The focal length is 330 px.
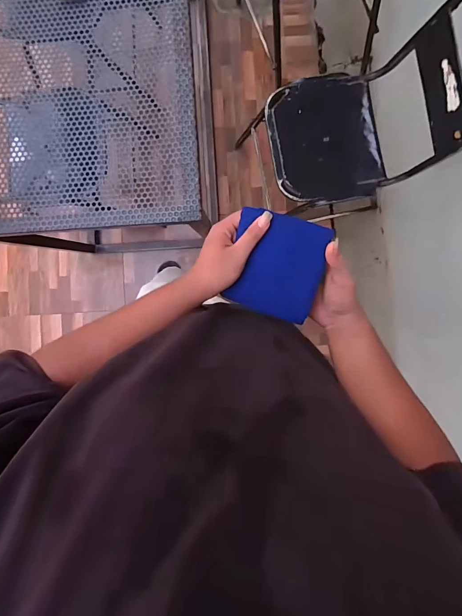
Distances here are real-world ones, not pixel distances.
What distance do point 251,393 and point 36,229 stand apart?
0.673 metres

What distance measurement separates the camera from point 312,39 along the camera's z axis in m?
1.275

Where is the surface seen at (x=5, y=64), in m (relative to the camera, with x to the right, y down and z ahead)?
(-0.612, -0.662, 0.780)

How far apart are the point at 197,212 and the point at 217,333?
0.412m

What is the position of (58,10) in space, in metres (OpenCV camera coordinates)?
(-0.426, -0.734, 0.695)

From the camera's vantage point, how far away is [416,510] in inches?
10.68

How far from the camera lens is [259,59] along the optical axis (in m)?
1.297

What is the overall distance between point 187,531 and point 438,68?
97.0 centimetres

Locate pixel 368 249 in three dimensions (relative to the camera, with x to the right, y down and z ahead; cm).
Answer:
(58.9, -26.9, 143.0)

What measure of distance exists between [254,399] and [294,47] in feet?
5.200

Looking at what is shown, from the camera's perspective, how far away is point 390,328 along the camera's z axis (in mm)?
1426

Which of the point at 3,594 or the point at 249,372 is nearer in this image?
the point at 3,594

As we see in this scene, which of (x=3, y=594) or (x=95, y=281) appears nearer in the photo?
(x=3, y=594)

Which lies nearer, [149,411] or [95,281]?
[149,411]

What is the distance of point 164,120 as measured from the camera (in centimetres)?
69.1

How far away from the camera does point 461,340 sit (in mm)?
969

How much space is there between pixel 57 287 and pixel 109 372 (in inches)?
52.18

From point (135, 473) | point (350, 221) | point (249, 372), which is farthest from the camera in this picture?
point (350, 221)

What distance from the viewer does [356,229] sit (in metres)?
1.412

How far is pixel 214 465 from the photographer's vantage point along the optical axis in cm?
22.5

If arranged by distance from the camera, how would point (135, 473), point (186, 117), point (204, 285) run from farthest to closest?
1. point (186, 117)
2. point (204, 285)
3. point (135, 473)

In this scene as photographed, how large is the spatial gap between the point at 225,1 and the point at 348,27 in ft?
1.816

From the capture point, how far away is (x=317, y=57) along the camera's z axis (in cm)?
131.0
